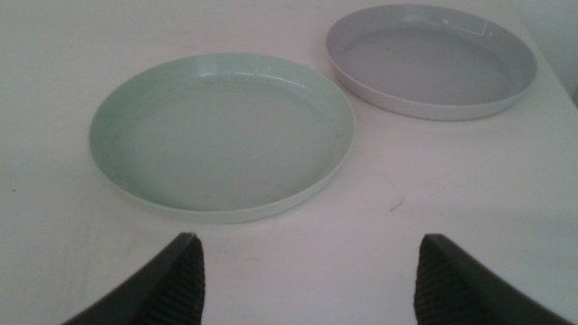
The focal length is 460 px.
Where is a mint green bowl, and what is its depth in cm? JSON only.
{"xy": [222, 134], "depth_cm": 35.1}
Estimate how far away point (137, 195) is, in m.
0.30
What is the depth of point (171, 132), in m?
0.35
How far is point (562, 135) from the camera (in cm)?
36.1
